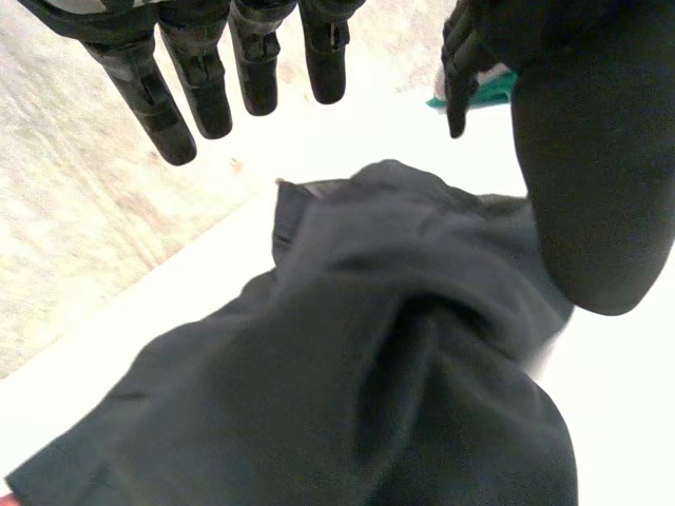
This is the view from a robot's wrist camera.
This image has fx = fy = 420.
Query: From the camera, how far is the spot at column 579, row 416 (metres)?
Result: 0.212
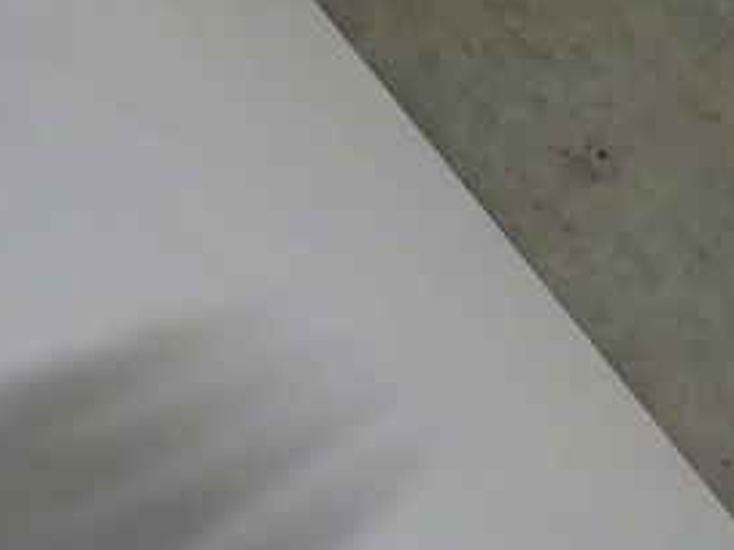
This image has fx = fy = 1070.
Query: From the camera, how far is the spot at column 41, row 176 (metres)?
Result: 0.352
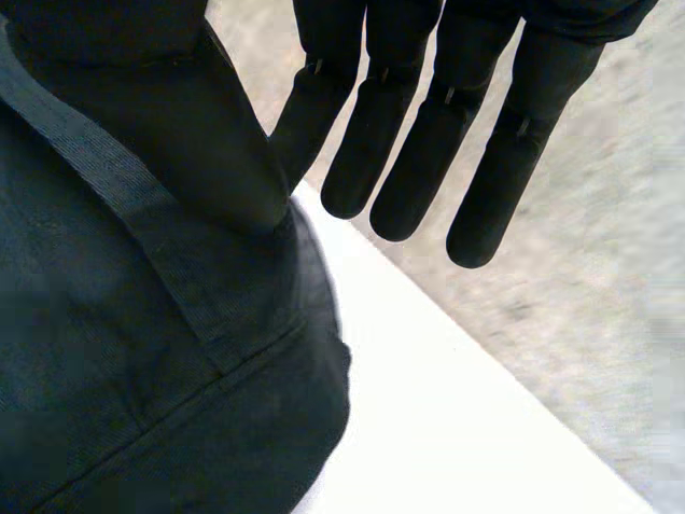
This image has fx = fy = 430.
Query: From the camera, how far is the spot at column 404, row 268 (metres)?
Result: 0.611
